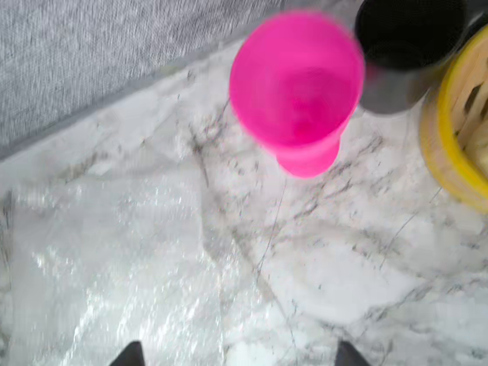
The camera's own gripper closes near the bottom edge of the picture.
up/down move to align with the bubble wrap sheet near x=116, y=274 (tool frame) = 18.7 cm down
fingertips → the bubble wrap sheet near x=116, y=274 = 36.4 cm
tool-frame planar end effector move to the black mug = 15.9 cm right, 10.3 cm up
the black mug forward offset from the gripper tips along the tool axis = 24.4 cm
